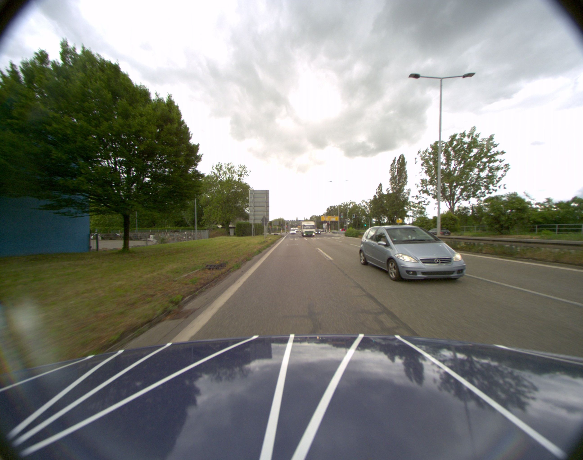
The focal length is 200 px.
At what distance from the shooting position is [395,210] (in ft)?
178

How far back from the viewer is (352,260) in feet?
31.5

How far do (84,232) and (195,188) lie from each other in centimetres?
966

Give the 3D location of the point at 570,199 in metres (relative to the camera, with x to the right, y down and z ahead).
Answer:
(35.15, -4.16, 25.91)

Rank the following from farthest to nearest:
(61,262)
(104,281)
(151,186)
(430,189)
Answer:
(430,189) → (151,186) → (61,262) → (104,281)

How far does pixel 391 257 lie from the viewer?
632 cm

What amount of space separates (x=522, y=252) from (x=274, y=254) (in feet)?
38.9

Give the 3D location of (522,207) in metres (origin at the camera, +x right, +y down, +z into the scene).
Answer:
(26.94, -2.91, 24.03)

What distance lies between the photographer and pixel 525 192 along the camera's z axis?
29745 mm

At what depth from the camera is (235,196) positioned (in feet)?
139

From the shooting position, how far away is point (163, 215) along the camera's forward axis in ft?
45.1

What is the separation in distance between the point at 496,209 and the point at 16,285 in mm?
39094

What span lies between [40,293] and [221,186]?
127 ft

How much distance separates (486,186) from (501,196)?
57.0 feet

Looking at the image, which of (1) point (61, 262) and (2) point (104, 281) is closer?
(2) point (104, 281)

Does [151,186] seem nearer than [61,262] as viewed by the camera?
No

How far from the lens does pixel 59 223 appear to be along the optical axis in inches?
519

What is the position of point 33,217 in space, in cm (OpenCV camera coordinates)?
(-1506, -83, 1189)

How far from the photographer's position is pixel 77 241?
46.8 ft

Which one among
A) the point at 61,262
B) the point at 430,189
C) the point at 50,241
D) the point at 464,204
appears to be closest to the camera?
the point at 61,262

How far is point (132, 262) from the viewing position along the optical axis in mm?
9393

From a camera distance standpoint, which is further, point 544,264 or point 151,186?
point 151,186

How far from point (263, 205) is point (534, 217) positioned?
38.4 meters
